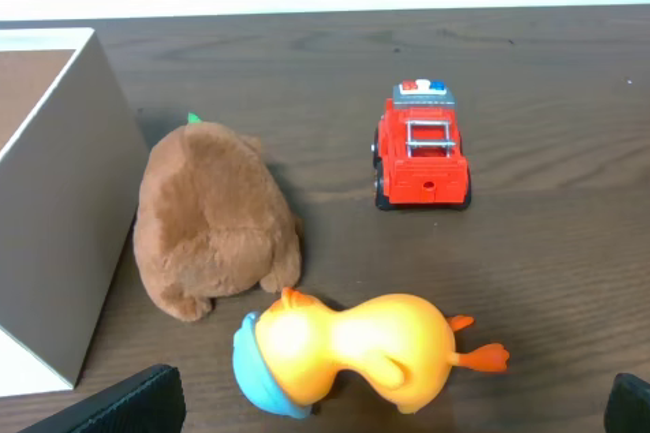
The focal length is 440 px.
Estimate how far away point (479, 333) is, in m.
0.249
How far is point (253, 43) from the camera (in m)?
0.479
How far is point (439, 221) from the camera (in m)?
0.306
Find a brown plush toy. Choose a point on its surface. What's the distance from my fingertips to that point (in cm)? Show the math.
Where the fingertips would meet: pixel (387, 406), depth ≈ 9.5 cm
Brown plush toy: pixel (217, 230), depth ≈ 21.7 cm
Ahead = object depth - fingertip depth = 21.7 - 9.5 = 12.2 cm
Right of the fingertips ≈ -8.3 cm
Down from the fingertips ≈ -4.2 cm
Total distance = sqrt(ahead^2 + right^2 + down^2) = sqrt(12.2^2 + (-8.3)^2 + (-4.2)^2) = 15.3 cm
